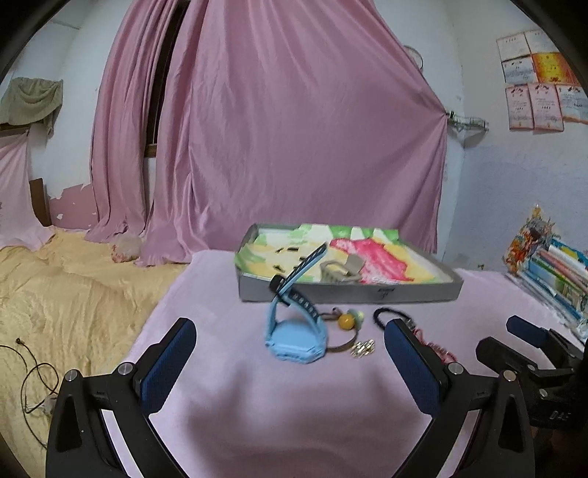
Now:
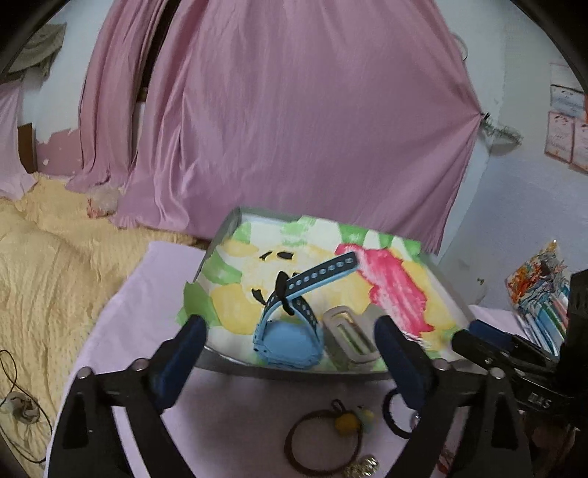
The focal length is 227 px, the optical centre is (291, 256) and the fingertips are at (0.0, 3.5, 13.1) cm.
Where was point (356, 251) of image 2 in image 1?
[345, 242]
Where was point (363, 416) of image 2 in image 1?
[357, 316]
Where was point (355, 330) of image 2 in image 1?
[342, 267]
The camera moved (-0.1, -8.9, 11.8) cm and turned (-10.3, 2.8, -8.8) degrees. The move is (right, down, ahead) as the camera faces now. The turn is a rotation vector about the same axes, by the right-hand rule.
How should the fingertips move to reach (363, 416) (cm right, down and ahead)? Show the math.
Match in image 1: (357, 316)
Lens distortion: too large to triangulate
Estimated depth: about 12.9 cm
Right of the camera: about 5.3 cm
Down from the camera: about 11.7 cm
From the fingertips = (right, down, depth) - fingertips = (5.3, 11.7, 12.9) - (0.0, 3.5, 13.1) = (5.3, 8.2, -0.2) cm
Between the fingers? no
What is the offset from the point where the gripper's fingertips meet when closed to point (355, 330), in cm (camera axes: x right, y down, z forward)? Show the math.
Match in image 1: (342, 267)
Lens distortion: small
Without the rotation = (342, 267) rotated by (10.3, -2.8, 8.8) degrees = (332, 233)
Shift in y = 233 - 330 = -97 px
Pixels from centre = 233 - 256 = -23 px
Depth = (focal length * move down - pixels from centre * move ahead) / shift = (227 * (-8.9) - (-23) * 11.8) / (-97) = (-2020.3 - (-271.4)) / (-97) = -1748.9 / (-97) = 18.0 cm
Right of the camera: about 5.5 cm
Down from the camera: about 6.3 cm
From the fingertips = (right, down, depth) - fingertips = (5.5, 6.3, 18.0) - (0.0, 3.5, 13.1) = (5.5, 2.8, 4.9) cm
Between the fingers? no
